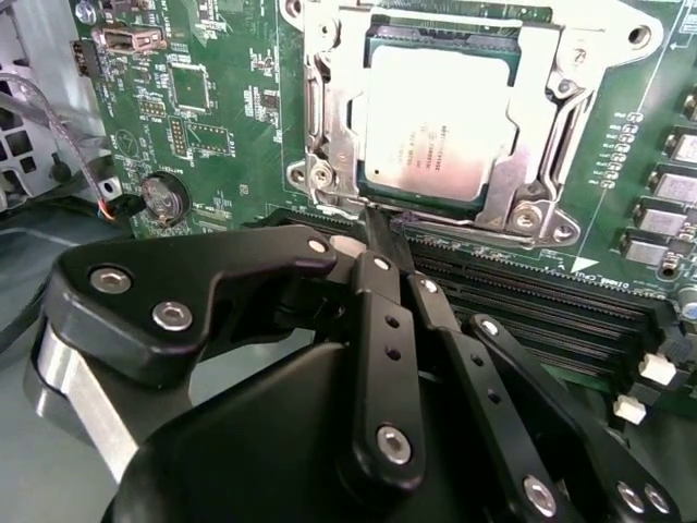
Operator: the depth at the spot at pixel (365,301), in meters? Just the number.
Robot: 0.096
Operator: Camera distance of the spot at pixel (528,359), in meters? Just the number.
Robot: 0.112
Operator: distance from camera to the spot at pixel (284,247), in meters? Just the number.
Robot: 0.104
